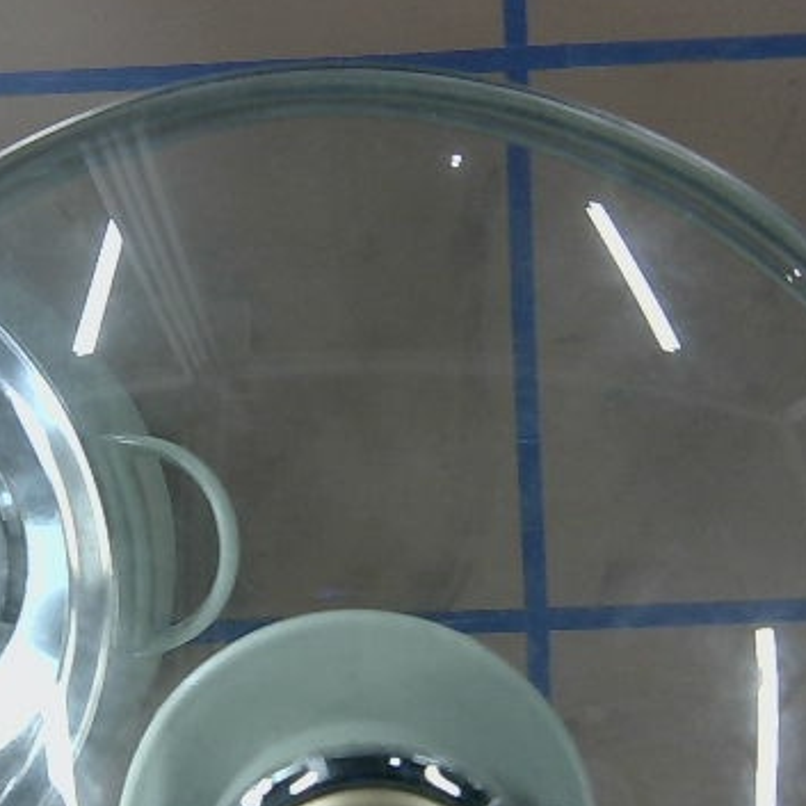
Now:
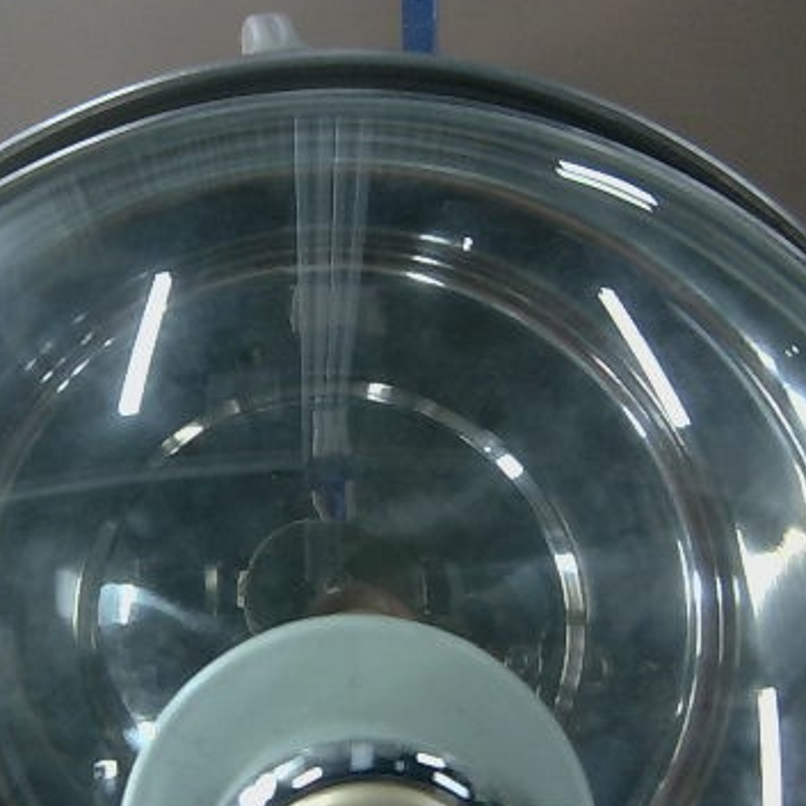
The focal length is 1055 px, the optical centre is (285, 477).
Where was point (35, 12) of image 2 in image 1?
out of view
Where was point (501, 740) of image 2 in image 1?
moved
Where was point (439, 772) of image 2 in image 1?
moved
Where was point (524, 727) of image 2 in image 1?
moved
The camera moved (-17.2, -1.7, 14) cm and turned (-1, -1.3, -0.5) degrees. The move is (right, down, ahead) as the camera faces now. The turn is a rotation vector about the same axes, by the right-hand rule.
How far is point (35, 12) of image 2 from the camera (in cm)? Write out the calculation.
In image 1: out of view, so can't triangulate
Estimated depth ≈ 31.7 cm
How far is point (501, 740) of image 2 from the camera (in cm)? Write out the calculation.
In image 1: it moved, so can't triangulate
Estimated depth ≈ 15.1 cm
